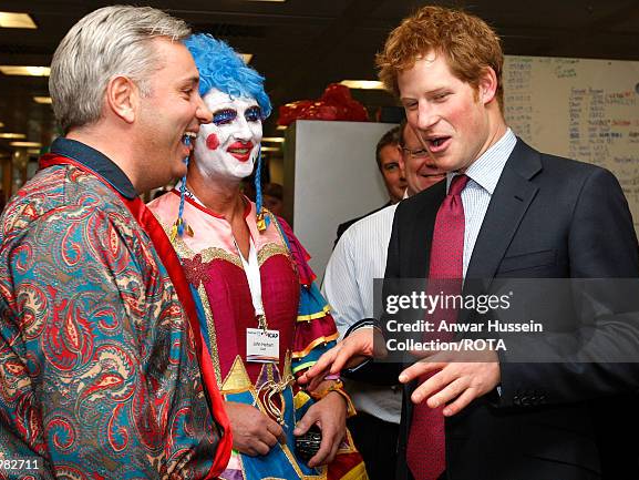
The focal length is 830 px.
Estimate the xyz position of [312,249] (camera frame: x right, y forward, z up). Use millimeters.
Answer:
(-32, 3939, -47)

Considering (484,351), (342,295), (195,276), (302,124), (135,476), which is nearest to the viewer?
(135,476)

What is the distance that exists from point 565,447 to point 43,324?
1030mm

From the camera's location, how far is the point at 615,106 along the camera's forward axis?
4420 mm

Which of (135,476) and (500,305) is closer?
(135,476)

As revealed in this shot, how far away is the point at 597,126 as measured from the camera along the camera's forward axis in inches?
174

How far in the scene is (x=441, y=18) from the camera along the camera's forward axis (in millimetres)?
1869

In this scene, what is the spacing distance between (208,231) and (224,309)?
0.76 ft

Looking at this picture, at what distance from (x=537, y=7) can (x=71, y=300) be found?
6.12 m

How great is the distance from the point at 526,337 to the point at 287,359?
32.1 inches

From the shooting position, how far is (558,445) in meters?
1.64

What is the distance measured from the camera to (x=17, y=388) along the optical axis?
4.28 feet

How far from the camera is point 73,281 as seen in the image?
1225 millimetres

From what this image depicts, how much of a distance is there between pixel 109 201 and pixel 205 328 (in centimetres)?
77

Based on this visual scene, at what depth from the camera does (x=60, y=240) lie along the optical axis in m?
1.24

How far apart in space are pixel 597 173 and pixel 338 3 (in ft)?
16.9

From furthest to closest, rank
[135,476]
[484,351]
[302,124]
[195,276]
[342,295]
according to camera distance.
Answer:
1. [302,124]
2. [342,295]
3. [195,276]
4. [484,351]
5. [135,476]

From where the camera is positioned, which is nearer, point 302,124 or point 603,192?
point 603,192

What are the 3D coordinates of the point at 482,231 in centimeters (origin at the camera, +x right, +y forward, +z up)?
(34, 171, 2)

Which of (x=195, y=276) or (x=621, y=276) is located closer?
(x=621, y=276)

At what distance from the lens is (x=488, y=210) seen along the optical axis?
1.73 m

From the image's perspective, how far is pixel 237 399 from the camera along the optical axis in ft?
6.78

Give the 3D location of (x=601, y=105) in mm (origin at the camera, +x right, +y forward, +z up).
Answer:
(1502, 4412, 713)
